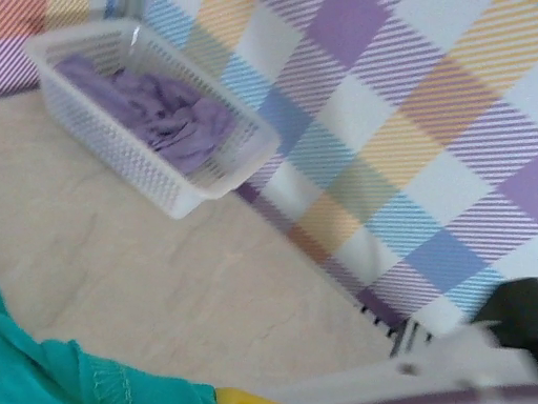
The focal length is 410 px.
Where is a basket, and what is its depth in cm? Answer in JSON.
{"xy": [116, 44], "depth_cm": 70.6}
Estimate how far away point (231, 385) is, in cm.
50.8
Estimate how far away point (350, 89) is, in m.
0.611
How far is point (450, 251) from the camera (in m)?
0.646
